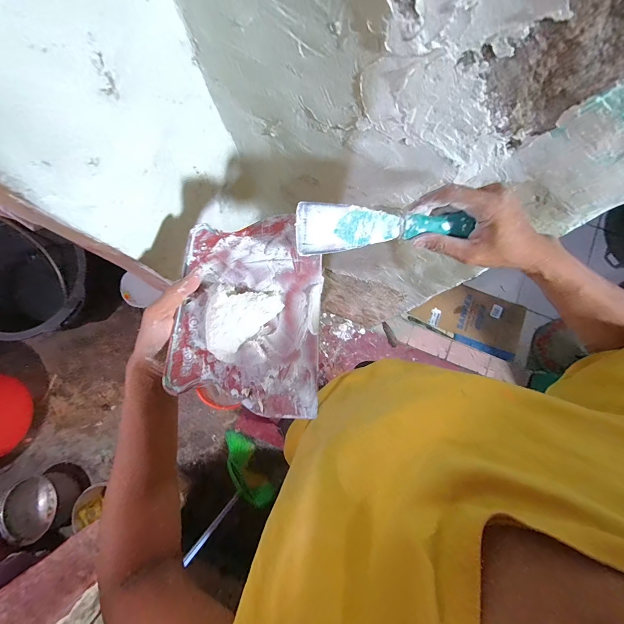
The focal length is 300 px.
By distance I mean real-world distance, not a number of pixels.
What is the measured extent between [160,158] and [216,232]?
9.9 centimetres

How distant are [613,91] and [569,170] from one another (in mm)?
80

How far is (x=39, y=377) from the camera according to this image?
1.347 metres

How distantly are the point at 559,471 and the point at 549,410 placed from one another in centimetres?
5.8

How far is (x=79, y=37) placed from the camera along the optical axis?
0.202 m

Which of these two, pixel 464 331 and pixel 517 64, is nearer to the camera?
pixel 517 64

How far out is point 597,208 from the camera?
0.312 meters

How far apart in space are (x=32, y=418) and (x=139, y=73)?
1.662 m

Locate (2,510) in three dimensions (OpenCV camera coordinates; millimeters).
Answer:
(-1201, 771, 1146)

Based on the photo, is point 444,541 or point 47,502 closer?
point 444,541

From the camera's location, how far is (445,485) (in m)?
0.210

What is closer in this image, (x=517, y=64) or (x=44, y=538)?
(x=517, y=64)

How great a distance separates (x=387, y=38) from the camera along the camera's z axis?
232 mm

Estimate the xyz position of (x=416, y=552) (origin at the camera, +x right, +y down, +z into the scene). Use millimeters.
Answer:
(64, 147, 180)

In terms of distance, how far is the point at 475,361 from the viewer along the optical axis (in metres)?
1.439

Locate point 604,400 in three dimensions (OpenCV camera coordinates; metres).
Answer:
(0.289, 0.088, 0.291)

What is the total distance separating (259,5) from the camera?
248 millimetres

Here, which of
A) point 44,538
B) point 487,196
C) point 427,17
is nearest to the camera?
point 427,17

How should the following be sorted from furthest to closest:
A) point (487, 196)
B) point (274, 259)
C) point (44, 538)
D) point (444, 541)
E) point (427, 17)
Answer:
point (44, 538) > point (274, 259) > point (487, 196) > point (427, 17) > point (444, 541)

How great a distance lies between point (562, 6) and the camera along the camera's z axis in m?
0.182

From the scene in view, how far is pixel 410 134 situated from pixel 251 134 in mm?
223

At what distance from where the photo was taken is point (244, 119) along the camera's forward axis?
1.271 ft

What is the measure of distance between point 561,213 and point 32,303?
1.917 metres
